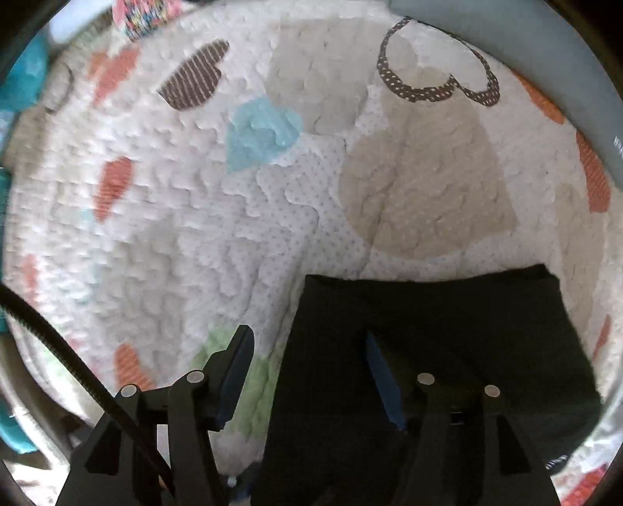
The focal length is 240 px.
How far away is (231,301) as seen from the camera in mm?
136

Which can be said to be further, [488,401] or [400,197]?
[400,197]

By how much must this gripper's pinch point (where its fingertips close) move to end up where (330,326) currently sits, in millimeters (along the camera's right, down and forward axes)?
(11, -4, 0)

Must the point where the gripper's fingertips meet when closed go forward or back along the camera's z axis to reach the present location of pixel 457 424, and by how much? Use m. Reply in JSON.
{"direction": "back", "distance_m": 0.071}

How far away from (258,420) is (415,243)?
14.5cm

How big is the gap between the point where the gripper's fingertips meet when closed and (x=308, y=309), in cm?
1.4

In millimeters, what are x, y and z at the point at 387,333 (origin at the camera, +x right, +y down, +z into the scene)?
(45, 37, 126)

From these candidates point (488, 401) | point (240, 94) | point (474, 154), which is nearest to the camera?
point (488, 401)

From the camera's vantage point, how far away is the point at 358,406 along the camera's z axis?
4.88 inches

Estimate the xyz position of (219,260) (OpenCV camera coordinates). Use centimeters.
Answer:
(-5.3, -0.4, 13.7)

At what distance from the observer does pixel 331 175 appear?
125 millimetres

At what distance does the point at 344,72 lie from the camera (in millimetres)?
117

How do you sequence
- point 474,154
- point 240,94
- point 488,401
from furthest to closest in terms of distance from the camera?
point 240,94 → point 474,154 → point 488,401

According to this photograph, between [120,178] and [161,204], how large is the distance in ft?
0.211

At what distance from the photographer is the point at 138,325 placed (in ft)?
0.484

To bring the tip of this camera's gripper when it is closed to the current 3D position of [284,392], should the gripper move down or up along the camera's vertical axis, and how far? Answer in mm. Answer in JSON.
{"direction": "down", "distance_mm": 39}

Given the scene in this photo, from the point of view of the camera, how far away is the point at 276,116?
0.128m

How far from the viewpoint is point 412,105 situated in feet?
0.368

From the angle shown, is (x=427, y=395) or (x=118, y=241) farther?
(x=118, y=241)

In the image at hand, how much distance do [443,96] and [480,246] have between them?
10.0cm

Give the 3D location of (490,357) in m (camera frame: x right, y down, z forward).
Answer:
(0.121, 0.060, 0.117)

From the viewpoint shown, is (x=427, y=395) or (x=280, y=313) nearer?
(x=427, y=395)

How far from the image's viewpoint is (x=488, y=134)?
0.339ft

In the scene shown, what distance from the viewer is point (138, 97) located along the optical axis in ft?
0.459

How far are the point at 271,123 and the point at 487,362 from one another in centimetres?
20.9

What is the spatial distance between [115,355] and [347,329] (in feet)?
0.650

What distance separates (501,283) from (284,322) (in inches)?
5.37
